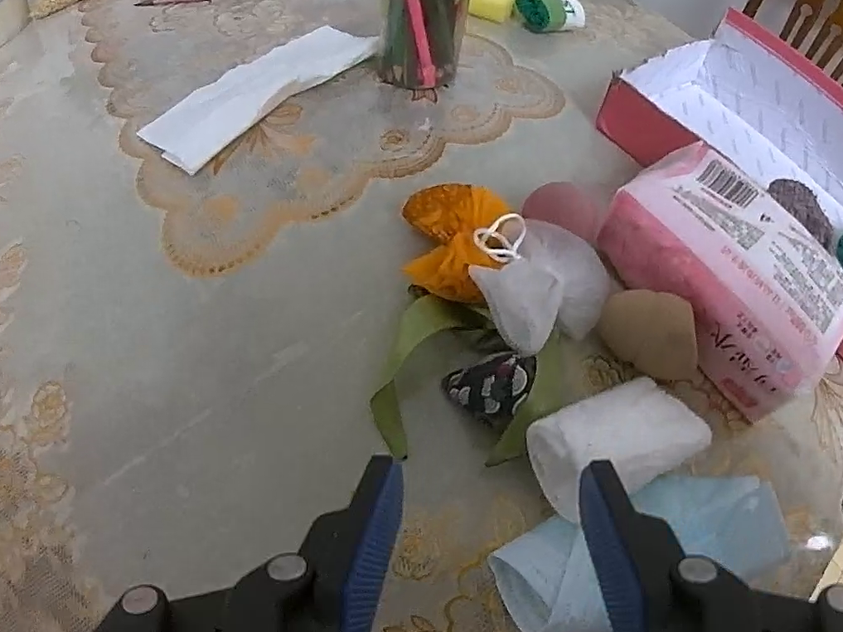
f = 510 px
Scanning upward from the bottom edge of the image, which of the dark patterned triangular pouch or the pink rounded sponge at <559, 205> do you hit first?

the dark patterned triangular pouch

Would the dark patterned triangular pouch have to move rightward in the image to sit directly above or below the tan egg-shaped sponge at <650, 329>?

yes

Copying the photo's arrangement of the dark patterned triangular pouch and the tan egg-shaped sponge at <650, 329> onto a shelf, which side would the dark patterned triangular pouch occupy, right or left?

left

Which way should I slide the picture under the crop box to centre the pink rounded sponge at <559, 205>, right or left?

left

